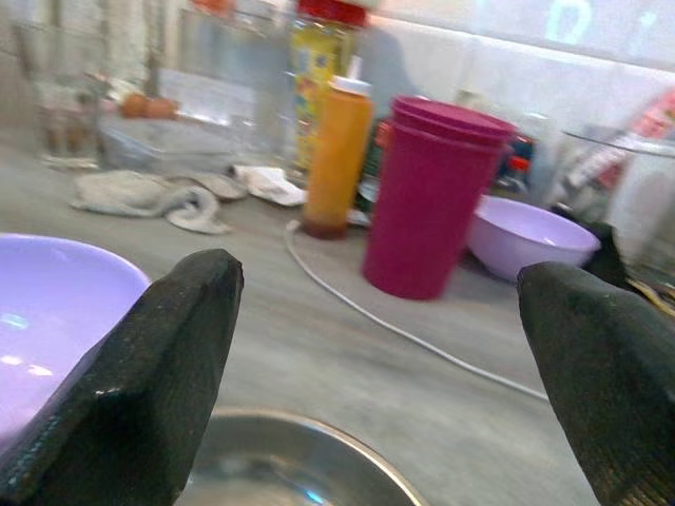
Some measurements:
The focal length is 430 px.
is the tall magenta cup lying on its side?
No, it's upright
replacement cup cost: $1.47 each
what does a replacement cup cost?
A replacement cup costs $1.47.
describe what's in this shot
A cluttered countertop against a tiled wall, with bowls, a tall magenta cup, an orange squeeze bottle, cloths and a white cable, seen between two dark gripper fingers.
How far away from the viewer does the point at 346,325 sit? Measure in cm. Answer in a sentence.
Along the camera's viewing axis, the point at 346,325 is 33.0 cm out.
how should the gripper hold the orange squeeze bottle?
Gently around the body, kept upright
Find the distance between the steel plate at pixel 295,464 and the camera. Measure in cm. Answer in a sentence.
The range from the camera to the steel plate at pixel 295,464 is 18.8 cm.
